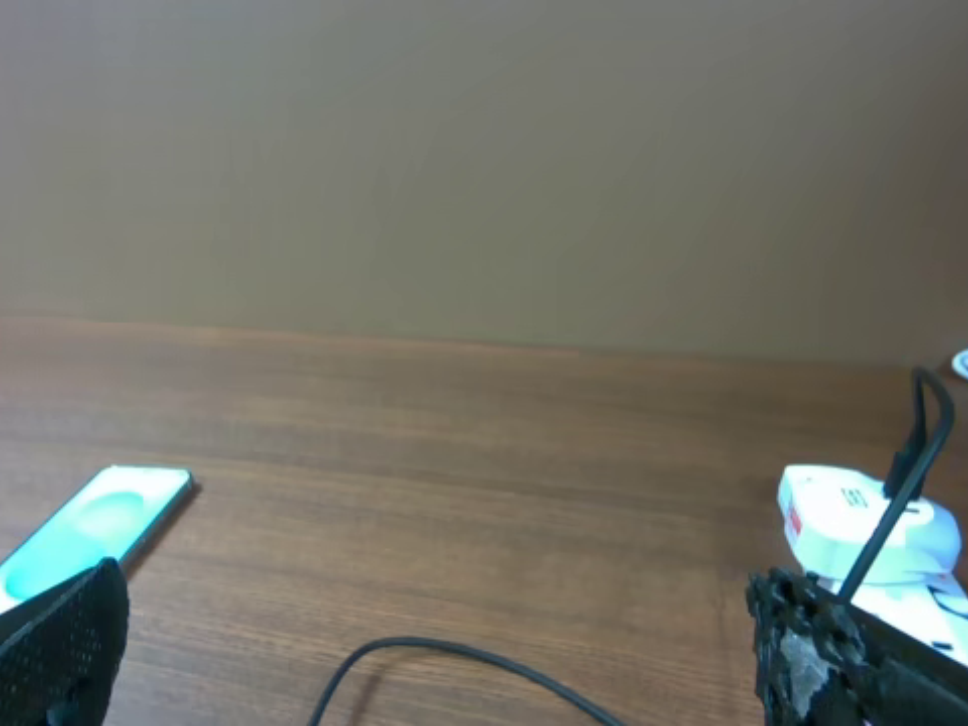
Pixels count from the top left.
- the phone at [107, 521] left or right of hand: left
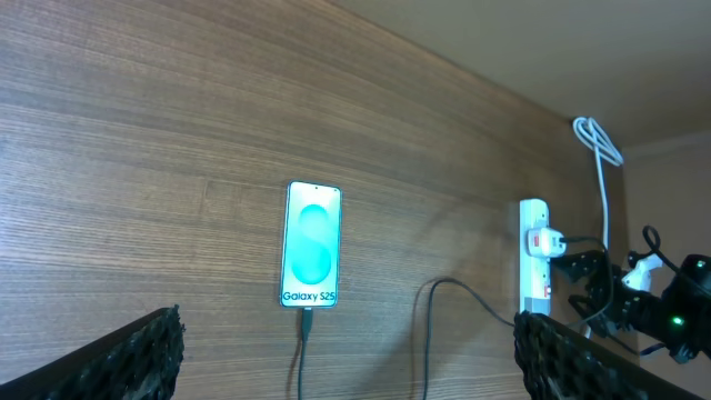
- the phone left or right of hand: left
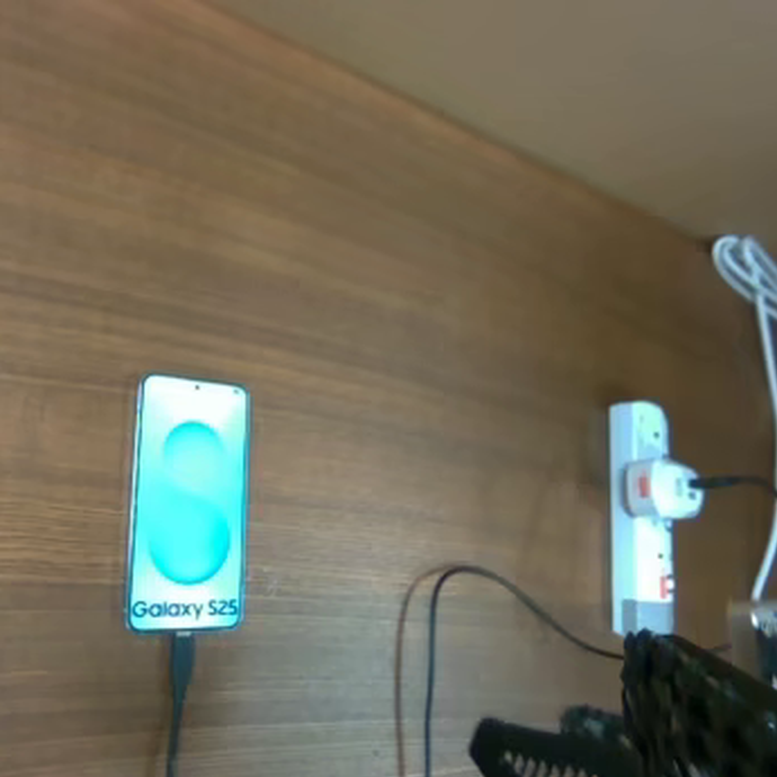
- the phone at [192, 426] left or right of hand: left
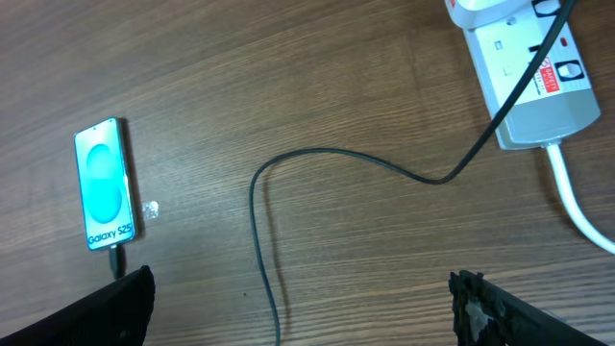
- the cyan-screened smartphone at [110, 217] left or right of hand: left
